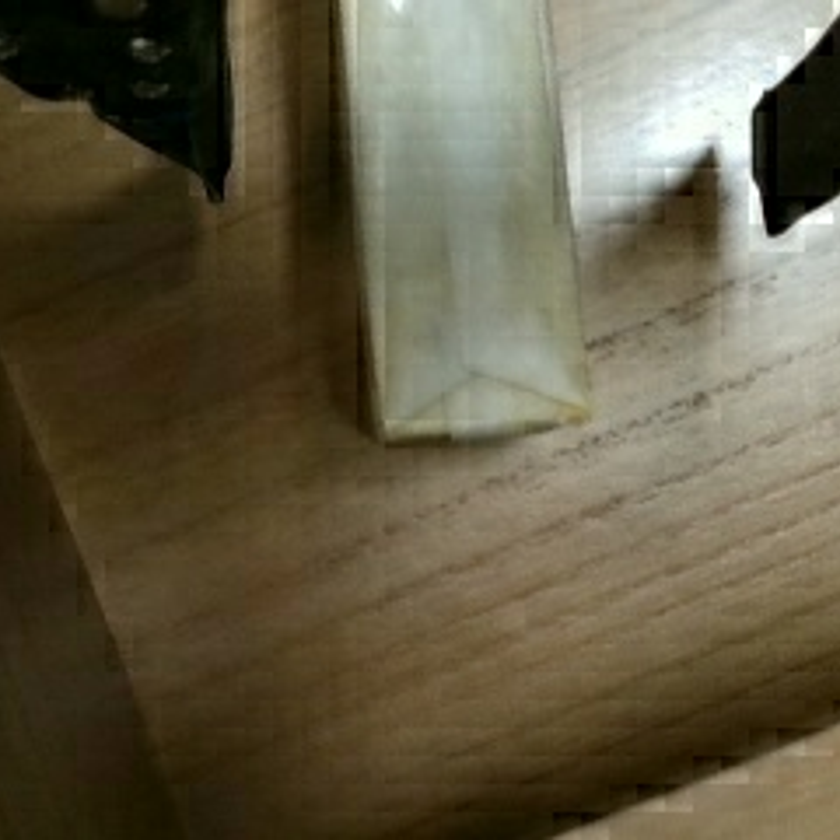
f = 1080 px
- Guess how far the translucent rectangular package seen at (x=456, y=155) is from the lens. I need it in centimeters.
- Approximately 16.4cm
